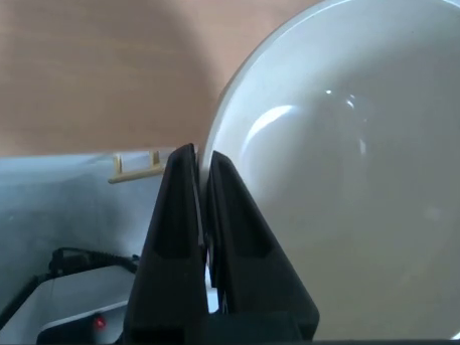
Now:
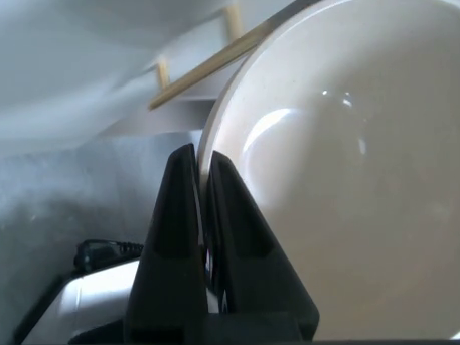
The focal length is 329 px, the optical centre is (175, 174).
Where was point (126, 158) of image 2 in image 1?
[101, 183]
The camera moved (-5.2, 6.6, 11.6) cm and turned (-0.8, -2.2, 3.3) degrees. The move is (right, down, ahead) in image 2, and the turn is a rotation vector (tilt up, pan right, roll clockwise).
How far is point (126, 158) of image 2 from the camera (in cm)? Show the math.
In image 1: (101, 183)
Lens distortion: small
Corrected for the turn = (101, 183) rotated by (0.8, 2.2, -3.3) degrees = (115, 182)
Disparity in y = 182 − 158 = 24 px
Pixels from centre = 182 − 174 = 8 px
Depth = (focal length × move down − pixels from centre × move ahead) ÷ disparity = (329 × 6.6 − 8 × 11.6) ÷ 24 = (2171.4 − 92.8) ÷ 24 = 2078.6 ÷ 24 = 86.6 cm
